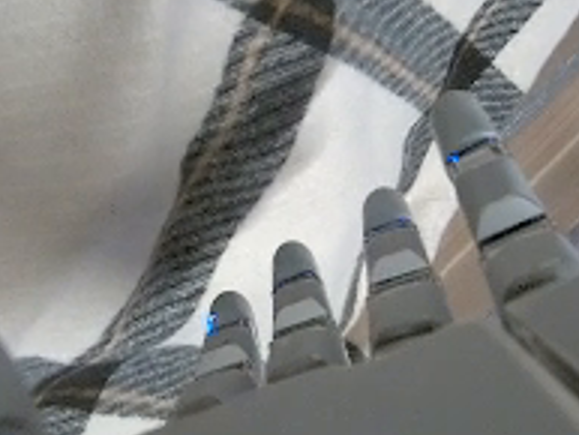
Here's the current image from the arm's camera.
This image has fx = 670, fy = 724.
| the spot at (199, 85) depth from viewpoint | 19.5 centimetres |
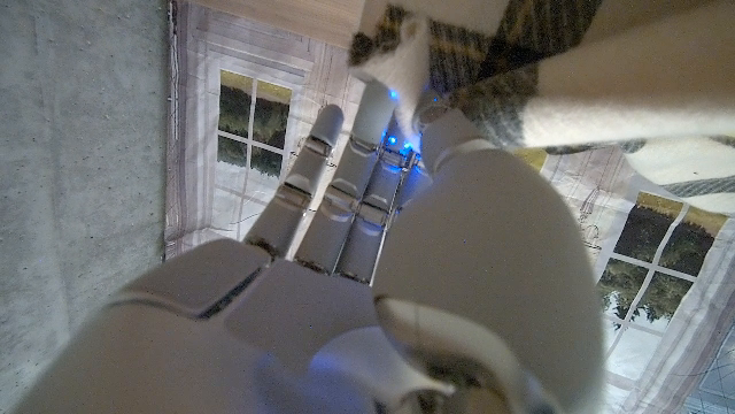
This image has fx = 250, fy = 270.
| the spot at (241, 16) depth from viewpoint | 50.9 centimetres |
